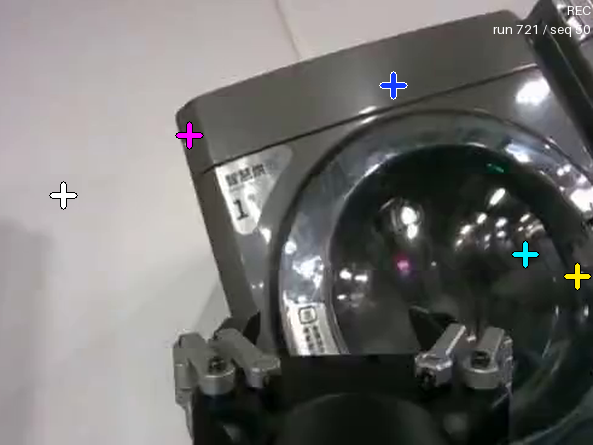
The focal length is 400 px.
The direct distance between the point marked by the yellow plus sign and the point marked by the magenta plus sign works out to 689 millimetres.
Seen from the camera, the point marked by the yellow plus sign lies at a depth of 620 millimetres.
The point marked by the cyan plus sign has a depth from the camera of 651 millimetres.
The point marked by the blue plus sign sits 691 millimetres from the camera.
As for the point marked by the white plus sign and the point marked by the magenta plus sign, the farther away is the point marked by the white plus sign.
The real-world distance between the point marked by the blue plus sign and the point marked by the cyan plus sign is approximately 370 millimetres.
